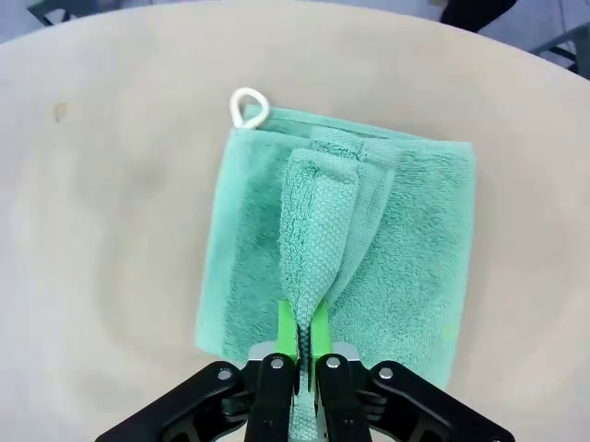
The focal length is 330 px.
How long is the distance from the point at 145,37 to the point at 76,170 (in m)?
0.129

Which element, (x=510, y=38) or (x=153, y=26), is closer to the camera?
(x=153, y=26)

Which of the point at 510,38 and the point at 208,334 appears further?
the point at 510,38

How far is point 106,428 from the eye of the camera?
0.267 metres

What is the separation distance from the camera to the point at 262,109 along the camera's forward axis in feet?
0.729

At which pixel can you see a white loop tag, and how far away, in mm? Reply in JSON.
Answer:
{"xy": [248, 108], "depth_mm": 225}

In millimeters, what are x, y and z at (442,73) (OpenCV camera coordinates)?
(106, -112, 208)

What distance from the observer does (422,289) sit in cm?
19.0

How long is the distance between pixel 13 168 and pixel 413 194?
374mm

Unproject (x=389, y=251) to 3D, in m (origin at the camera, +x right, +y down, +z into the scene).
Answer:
(0.054, 0.014, 0.189)

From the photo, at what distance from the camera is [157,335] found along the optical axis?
247mm

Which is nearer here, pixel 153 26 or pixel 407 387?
pixel 407 387

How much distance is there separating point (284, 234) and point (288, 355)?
0.167 ft

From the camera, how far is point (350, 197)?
134 millimetres

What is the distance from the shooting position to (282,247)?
13.9 cm

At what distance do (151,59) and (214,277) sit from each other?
18.2 centimetres

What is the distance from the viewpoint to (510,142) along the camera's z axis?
205mm

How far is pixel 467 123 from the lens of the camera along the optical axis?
0.208 meters
